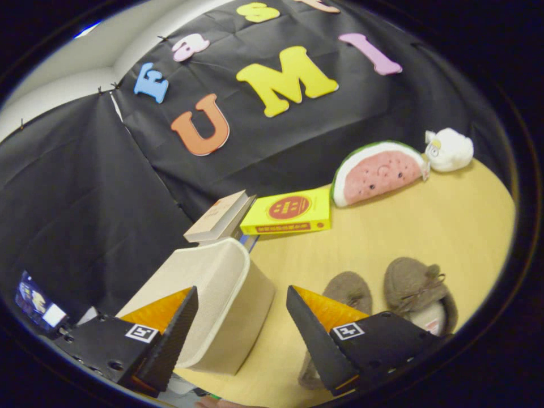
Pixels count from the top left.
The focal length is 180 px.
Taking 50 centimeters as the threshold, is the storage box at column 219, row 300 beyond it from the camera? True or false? false
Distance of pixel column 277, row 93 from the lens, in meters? 0.662 meters
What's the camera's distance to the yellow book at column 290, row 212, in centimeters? 51.8 centimeters
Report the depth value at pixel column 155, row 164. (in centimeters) 98.1 centimeters
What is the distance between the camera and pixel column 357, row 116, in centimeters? 62.4 centimeters
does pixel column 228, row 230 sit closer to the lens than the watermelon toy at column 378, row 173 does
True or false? false
